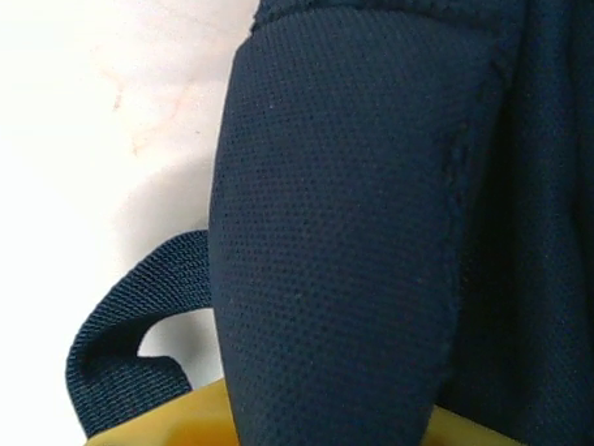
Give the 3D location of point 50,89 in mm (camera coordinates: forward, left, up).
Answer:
(129, 63, 34)

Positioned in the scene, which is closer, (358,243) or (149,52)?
(358,243)

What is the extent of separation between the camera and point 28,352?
139mm

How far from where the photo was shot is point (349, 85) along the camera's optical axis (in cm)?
6.4

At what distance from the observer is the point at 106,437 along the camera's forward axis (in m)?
0.067

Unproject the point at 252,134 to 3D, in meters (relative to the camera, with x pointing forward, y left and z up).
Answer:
(0.067, 0.006, 0.012)

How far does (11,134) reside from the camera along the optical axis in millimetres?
131

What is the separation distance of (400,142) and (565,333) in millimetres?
58

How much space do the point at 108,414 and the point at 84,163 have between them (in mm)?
62

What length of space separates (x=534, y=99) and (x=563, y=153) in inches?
0.46

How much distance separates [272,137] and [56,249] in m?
0.093

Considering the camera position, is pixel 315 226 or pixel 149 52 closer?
pixel 315 226

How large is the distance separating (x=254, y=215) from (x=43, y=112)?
92 mm

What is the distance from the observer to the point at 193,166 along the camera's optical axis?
0.426ft

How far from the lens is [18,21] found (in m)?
0.127

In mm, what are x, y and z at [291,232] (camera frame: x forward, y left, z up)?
(61, 1, -1)

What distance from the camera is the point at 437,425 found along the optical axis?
0.070 m

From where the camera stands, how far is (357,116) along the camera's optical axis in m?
0.063

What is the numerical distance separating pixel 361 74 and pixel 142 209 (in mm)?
84

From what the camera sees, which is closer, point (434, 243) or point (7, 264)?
point (434, 243)

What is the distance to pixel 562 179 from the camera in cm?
9.7
